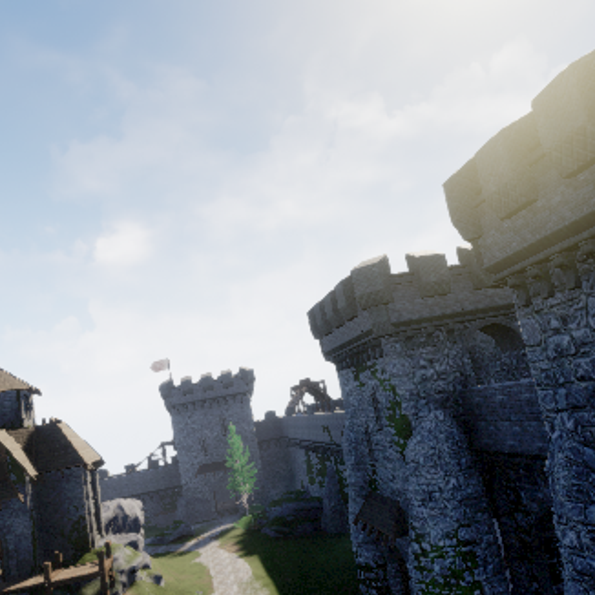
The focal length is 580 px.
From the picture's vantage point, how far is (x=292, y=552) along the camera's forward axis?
47001 millimetres

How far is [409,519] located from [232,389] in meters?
50.4

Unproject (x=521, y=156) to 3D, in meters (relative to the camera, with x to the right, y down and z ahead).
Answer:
(5.16, -3.25, 13.60)

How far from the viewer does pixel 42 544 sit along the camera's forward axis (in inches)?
1505

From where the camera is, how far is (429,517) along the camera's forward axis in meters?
23.9

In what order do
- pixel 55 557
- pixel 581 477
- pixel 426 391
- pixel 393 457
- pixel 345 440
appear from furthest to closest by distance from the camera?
pixel 55 557 → pixel 345 440 → pixel 393 457 → pixel 426 391 → pixel 581 477

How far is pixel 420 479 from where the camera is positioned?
24.5 m

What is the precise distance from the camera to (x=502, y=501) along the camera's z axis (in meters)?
24.6

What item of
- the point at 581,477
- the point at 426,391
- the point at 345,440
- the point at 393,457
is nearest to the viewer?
the point at 581,477

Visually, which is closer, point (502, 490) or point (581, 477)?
point (581, 477)

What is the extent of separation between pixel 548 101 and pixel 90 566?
3585 cm

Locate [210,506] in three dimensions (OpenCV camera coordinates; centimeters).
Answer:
(-1062, 2557, 7094)

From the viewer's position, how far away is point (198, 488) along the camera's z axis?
71177 millimetres

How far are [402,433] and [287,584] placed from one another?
18553 millimetres

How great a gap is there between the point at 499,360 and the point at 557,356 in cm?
1855

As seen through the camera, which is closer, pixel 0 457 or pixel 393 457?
pixel 393 457

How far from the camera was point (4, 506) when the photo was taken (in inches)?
1403

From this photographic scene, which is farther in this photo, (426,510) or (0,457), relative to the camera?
(0,457)

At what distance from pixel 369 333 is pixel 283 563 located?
25.8m

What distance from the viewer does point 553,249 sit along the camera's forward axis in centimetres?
1332

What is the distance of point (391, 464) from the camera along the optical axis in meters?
27.7

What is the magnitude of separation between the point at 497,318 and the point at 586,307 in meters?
14.0

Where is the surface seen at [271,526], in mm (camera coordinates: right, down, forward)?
(-2536, 21632, 54843)
